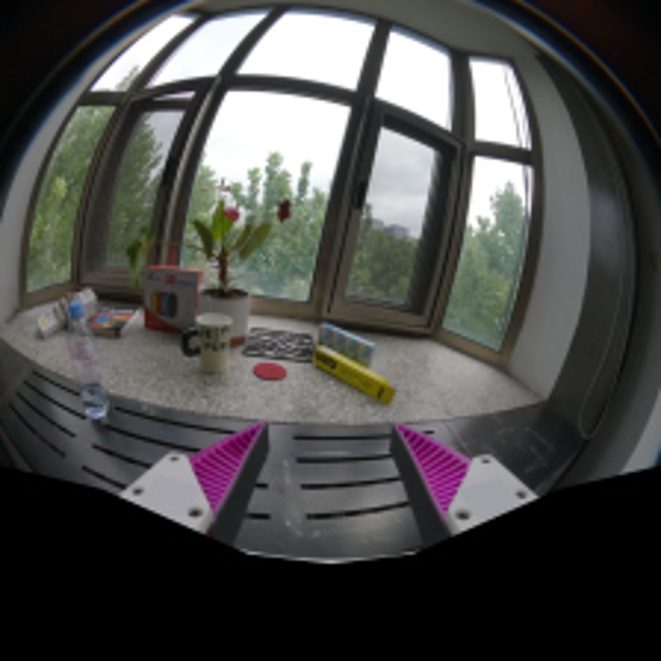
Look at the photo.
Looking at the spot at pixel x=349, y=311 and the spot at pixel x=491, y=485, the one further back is the spot at pixel x=349, y=311.
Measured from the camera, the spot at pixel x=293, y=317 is 46 inches away.
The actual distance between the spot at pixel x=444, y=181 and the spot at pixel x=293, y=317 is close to 41 inches.
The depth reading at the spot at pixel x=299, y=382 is 25 inches.
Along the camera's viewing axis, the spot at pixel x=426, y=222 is 46 inches out.
